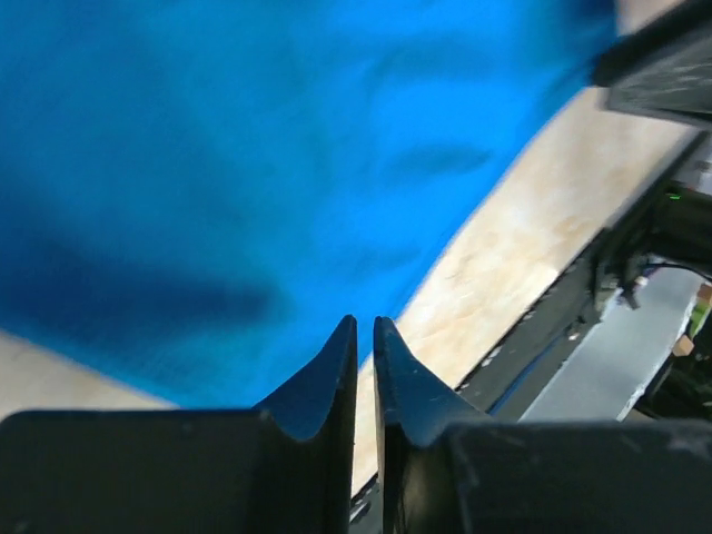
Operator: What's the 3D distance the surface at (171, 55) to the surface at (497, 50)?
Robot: approximately 5.1 in
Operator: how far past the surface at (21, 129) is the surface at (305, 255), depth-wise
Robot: approximately 2.6 in
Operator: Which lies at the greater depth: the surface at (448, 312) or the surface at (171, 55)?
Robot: the surface at (448, 312)
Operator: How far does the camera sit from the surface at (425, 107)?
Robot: approximately 6.8 in
